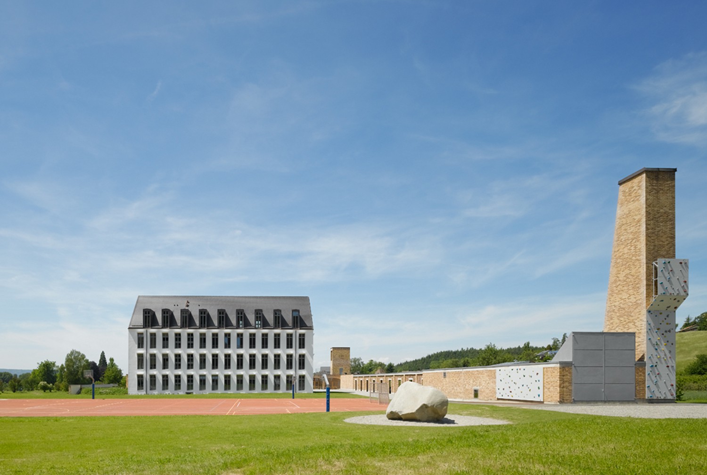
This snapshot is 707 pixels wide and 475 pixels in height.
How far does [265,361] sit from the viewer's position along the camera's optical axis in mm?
78312

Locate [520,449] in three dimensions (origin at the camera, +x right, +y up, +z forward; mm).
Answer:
(3939, -5004, 13828)

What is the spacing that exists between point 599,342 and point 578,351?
173cm

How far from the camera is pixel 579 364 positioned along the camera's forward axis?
123 feet

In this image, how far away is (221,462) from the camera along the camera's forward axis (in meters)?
12.9

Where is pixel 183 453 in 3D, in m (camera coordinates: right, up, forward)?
(-4.23, -5.37, 14.55)

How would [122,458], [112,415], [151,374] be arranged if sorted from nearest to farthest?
[122,458] < [112,415] < [151,374]

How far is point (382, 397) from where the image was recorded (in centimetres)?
4119

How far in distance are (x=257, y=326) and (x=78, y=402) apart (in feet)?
104

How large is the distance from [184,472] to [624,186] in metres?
41.0

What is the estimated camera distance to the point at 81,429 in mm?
21531

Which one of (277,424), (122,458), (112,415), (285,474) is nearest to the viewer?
(285,474)

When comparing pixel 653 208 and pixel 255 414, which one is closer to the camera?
pixel 255 414

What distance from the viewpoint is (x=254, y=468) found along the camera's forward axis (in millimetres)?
12242

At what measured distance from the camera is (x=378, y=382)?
75.6m

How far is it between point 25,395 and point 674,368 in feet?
216

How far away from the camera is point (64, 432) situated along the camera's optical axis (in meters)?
20.6

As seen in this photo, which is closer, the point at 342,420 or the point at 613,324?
the point at 342,420

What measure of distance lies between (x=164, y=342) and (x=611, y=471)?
237 feet

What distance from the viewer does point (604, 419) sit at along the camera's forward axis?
2067 centimetres

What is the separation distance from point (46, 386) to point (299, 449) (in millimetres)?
76890

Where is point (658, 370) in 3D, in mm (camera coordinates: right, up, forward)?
(20825, -9116, 39969)
